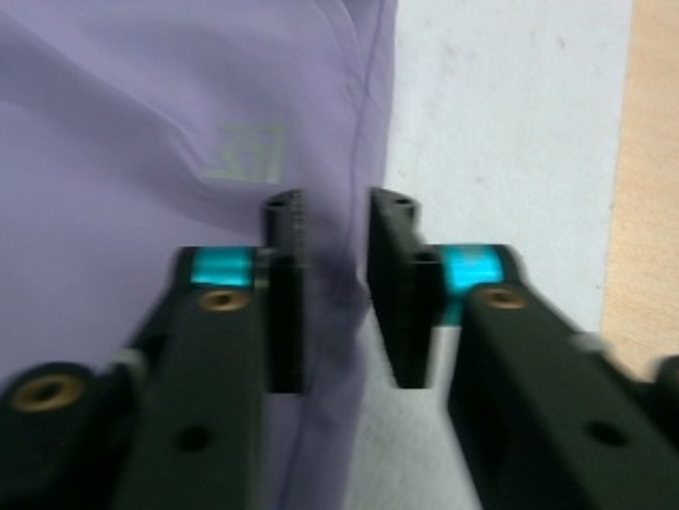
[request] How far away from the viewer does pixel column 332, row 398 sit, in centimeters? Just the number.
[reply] 9.6
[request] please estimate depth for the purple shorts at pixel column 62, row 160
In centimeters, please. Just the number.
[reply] 11.3
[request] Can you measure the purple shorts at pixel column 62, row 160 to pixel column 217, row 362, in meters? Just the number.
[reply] 0.087
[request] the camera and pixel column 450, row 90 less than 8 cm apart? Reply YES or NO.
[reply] NO
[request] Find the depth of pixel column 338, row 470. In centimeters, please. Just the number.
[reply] 9.2
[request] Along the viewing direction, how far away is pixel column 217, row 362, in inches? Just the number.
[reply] 2.3
